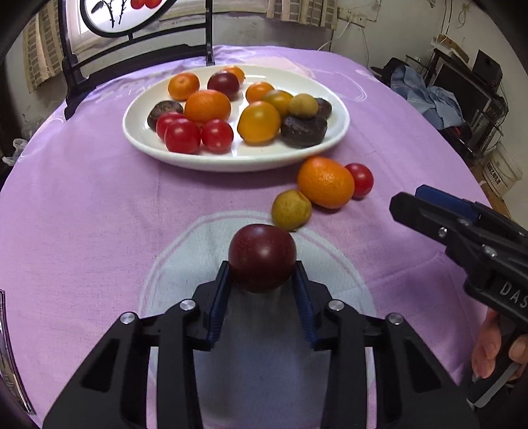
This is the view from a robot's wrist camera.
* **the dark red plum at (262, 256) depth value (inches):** 3.9
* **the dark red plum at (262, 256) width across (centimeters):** 3.7
